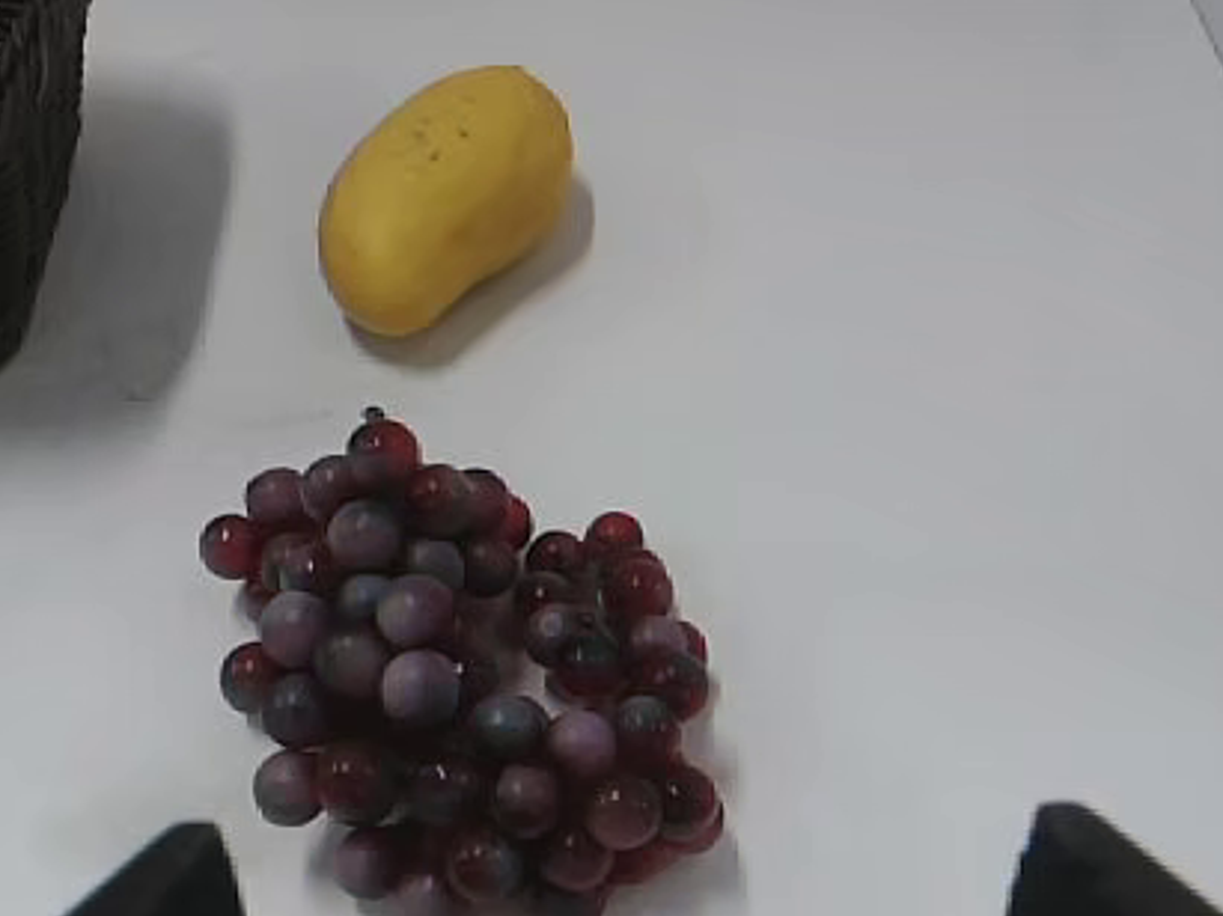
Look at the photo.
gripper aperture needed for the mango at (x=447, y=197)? It's about 5.9 centimeters across.
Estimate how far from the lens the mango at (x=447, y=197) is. About 45.1 centimeters from the camera.
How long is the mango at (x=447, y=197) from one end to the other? Maybe 9.9 centimeters.
